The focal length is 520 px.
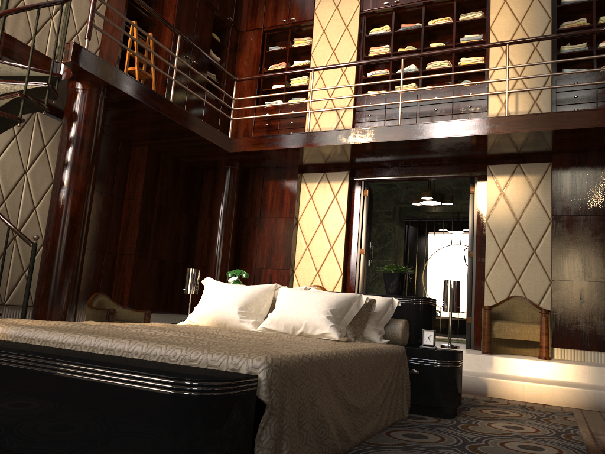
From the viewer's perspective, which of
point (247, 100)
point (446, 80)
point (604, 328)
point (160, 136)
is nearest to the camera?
point (604, 328)

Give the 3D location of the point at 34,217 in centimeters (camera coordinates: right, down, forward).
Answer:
(-245, -9, 478)

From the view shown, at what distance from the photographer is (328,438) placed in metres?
1.77

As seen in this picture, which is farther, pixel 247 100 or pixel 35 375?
pixel 247 100

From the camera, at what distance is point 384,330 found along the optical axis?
3.04m

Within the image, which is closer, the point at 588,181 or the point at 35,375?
the point at 35,375

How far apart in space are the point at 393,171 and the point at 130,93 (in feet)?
9.61

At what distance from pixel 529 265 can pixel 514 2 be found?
280cm

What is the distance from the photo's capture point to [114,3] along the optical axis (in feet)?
18.1

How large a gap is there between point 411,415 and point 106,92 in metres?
3.40

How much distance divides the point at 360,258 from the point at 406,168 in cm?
114

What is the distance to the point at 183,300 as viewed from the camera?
20.9ft

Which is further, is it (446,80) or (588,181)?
(446,80)

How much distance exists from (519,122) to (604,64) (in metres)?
1.66

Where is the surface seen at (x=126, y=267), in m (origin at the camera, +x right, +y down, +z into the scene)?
(-1.89, 0.43, 5.62)

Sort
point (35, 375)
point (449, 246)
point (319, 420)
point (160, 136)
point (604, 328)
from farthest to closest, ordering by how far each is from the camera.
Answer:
point (449, 246) > point (160, 136) > point (604, 328) > point (319, 420) > point (35, 375)

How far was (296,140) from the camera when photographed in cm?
549

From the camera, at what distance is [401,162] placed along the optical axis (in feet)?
18.8

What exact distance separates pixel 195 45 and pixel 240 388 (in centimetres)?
463

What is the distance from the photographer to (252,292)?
2939mm

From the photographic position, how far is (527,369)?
422 centimetres

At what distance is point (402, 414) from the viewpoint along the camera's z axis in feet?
8.77

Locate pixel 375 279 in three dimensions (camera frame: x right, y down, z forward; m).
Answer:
(1.02, 0.73, 7.29)
